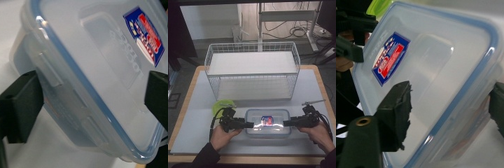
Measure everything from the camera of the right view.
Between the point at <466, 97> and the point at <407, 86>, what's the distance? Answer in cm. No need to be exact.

3 centimeters

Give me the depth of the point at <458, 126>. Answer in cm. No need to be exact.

9 centimeters

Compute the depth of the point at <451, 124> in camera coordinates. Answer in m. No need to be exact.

0.09 meters

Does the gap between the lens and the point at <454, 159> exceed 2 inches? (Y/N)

Y

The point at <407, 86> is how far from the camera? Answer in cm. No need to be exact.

9 centimeters

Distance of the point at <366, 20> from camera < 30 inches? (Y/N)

Y

